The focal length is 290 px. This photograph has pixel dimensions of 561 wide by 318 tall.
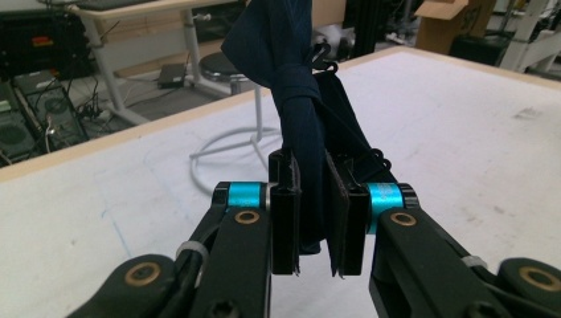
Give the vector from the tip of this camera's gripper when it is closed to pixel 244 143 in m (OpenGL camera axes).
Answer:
(-0.054, 0.026, -0.236)

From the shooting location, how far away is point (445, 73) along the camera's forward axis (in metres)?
0.544

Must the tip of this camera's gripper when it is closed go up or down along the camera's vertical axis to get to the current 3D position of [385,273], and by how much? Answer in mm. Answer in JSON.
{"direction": "down", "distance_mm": 21}

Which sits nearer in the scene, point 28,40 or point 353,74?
point 353,74

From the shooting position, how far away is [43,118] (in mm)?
1273

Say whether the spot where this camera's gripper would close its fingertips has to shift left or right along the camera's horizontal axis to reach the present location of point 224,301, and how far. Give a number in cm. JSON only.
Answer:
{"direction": "left", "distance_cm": 1.9}

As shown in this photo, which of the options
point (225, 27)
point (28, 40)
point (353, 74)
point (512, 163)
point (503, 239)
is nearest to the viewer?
point (503, 239)

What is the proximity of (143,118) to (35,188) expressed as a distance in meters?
1.413

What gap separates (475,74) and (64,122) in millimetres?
1585

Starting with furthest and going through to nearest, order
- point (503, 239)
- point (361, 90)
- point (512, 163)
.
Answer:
point (361, 90)
point (512, 163)
point (503, 239)

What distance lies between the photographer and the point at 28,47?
1.950 metres

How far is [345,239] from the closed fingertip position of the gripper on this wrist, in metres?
0.040

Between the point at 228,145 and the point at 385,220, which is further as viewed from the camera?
the point at 228,145

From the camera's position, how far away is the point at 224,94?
1908mm

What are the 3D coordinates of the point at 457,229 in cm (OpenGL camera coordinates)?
(15.1, -6.0, -24.4)

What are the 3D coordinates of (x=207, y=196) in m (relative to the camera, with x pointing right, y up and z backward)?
(-0.071, -0.036, -0.278)

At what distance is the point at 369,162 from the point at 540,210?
0.273 m

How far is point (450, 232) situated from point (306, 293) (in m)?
0.136

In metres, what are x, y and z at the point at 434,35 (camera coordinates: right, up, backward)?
(1.064, 0.857, -1.972)

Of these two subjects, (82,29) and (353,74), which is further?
(82,29)

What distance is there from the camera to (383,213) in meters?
0.073

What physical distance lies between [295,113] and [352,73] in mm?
499

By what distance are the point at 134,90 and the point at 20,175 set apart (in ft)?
6.430

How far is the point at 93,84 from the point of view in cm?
211.0

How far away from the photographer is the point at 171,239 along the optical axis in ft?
0.782

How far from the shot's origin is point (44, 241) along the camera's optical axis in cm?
23.6

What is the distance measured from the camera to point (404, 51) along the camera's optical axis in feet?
2.274
